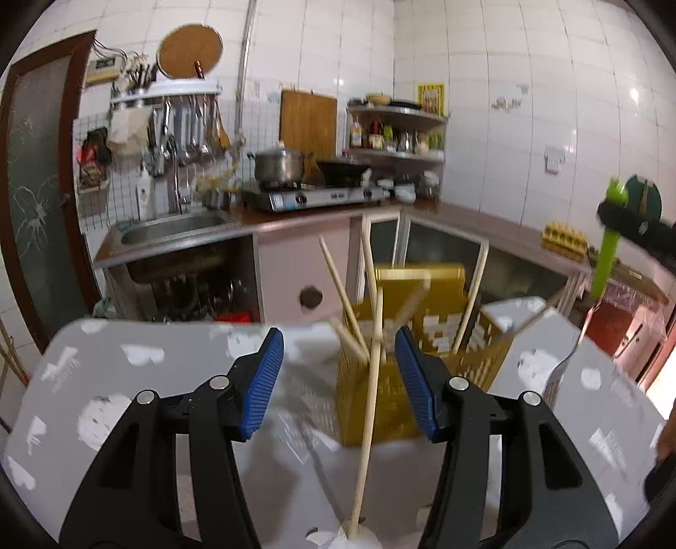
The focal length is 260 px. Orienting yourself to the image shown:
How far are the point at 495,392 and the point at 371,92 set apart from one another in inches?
83.48

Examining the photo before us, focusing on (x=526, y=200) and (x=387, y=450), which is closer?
(x=387, y=450)

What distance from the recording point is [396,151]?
167.4cm

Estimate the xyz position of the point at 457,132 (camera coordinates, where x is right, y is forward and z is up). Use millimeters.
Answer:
(871, 1570, 991)

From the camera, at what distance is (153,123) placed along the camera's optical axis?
34.40 inches

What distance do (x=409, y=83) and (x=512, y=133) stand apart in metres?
0.957

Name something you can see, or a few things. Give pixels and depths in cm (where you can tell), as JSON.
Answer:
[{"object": "yellow slotted utensil basket", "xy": [396, 405], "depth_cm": 19.9}, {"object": "pale wooden chopstick", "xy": [369, 418]}]

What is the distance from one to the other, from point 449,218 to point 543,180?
787 mm

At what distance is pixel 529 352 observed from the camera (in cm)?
34.3

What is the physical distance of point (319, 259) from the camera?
1.267 metres

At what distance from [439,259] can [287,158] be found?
0.967 m

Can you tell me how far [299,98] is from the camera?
136.5 centimetres

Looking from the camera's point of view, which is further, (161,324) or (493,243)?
(493,243)

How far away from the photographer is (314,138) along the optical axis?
5.076 feet

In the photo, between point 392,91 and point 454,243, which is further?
point 392,91

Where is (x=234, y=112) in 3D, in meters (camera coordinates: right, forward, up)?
(-0.566, 1.165, 0.859)

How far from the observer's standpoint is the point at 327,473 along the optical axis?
0.193 m

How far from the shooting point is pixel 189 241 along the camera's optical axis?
767 millimetres
